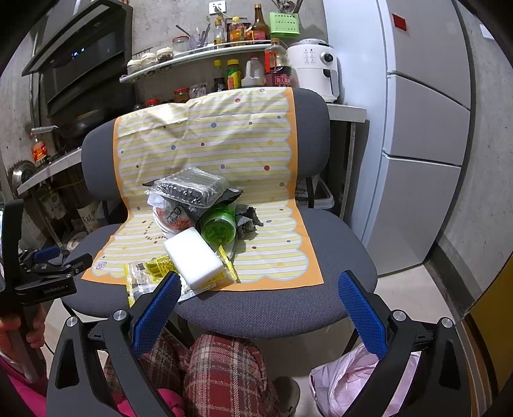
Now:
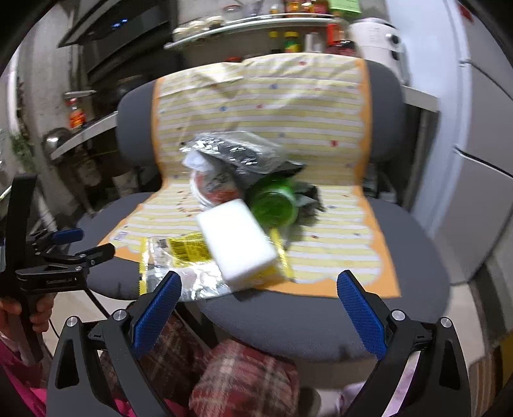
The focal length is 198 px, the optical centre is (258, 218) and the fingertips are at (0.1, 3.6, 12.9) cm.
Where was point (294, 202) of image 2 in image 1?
[233, 224]
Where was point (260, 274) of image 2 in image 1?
[213, 279]
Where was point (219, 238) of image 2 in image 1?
[181, 257]
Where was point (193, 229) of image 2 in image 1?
[162, 253]
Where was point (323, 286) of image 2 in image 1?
[261, 283]
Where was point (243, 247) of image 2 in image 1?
[199, 261]
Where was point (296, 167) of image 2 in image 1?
[234, 195]
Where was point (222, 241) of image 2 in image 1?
[184, 259]
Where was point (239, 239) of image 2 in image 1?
[195, 256]
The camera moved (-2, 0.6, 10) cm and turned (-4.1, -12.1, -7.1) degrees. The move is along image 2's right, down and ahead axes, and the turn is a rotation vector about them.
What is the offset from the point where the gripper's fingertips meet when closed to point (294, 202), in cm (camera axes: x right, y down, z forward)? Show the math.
Same point in image 1: (233, 224)
Lens distortion: small
Corrected for the turn = (233, 224) rotated by (4.1, 12.1, 7.1) degrees = (275, 209)
Disparity in x = 275 − 294 = -19 px
Pixels from centre = 275 − 258 = 17 px
Depth = (focal length × move right − pixels from centre × move ahead) ÷ disparity = (198 × (-2) − 17 × 10) ÷ (-19) = (-396 − 170) ÷ (-19) = -566 ÷ (-19) = 29.8 cm
Right of the camera = (x − centre x) × depth ÷ focal length = (294 − 258) × 29.8 ÷ 198 = 5.4 cm
Down from the camera = (y − centre y) × depth ÷ focal length = (202 − 218) × 29.8 ÷ 198 = -2.4 cm
From the fingertips = (right, down, depth) − fingertips = (5.4, -2.4, 29.8) − (0.1, 3.6, 12.9) = (5.3, -6.0, 16.9) cm
Between the fingers? no
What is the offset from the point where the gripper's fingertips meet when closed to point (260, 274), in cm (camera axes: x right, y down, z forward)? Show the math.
Same point in image 1: (213, 279)
Lens distortion: too large to triangulate
Estimated depth ≈ 24.6 cm
Right of the camera ≈ 0.2 cm
Down from the camera ≈ 7.1 cm
From the fingertips = (right, down, depth) − fingertips = (0.2, 7.1, 24.6) − (0.1, 3.6, 12.9) = (0.1, 3.5, 11.7) cm
Between the fingers? no
